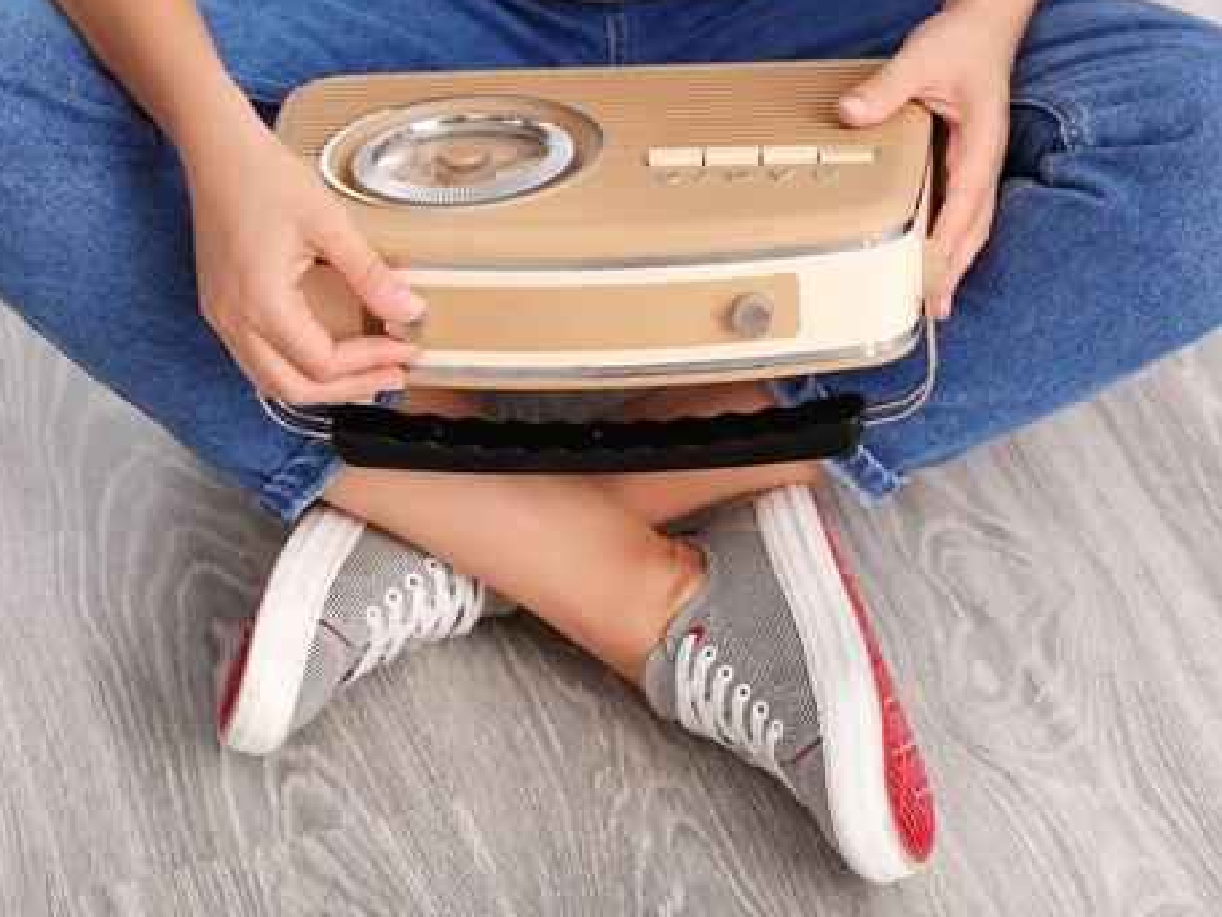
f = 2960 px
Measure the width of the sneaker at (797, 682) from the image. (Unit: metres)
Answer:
0.09 m
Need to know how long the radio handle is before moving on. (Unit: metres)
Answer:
0.24 m
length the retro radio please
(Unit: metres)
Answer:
0.27 m
